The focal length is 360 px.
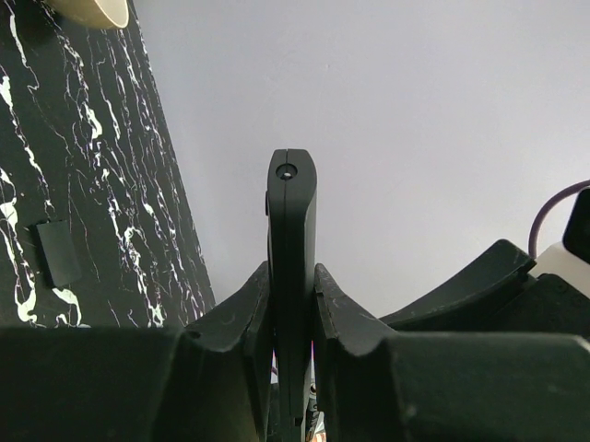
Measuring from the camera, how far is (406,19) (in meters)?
0.708

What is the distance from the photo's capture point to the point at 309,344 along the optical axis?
11.8 cm

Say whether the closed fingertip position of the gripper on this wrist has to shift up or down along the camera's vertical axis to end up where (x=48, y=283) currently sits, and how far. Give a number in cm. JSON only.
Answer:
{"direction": "down", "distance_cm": 3.0}

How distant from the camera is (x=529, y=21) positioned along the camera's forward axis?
2.295 ft

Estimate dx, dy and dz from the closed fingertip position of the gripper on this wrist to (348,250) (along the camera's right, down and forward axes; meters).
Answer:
(0.117, 0.037, 0.636)

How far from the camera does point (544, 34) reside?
2.306 ft

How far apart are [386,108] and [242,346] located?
74.5 centimetres

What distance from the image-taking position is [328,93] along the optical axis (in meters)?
0.736

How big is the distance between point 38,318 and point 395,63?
0.721 metres

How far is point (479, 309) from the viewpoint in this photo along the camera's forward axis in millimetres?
190

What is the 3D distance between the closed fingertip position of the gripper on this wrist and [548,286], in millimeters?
138

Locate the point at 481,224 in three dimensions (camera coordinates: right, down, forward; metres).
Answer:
(0.399, 0.000, 0.769)

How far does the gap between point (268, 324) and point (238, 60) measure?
0.732 metres

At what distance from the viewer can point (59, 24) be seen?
40.3 centimetres

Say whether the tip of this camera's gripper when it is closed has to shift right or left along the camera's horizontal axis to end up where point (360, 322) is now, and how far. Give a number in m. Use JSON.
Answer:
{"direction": "right", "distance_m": 0.017}

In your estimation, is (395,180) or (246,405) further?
(395,180)

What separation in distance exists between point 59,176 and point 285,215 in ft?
1.128

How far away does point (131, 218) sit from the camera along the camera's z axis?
0.466 meters

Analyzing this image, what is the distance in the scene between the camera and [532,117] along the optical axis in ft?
2.391

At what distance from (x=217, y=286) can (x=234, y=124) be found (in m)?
0.354

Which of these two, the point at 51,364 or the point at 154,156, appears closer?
the point at 51,364

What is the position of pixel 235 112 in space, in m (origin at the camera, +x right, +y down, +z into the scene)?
(-0.126, -0.231, 0.743)

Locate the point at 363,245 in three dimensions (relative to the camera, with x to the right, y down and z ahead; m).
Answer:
(0.147, 0.046, 0.784)

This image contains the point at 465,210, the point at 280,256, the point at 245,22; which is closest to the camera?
the point at 280,256

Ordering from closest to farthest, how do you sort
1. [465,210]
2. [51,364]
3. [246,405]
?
[51,364] → [246,405] → [465,210]

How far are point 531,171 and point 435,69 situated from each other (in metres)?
0.295

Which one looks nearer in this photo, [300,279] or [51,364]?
[51,364]
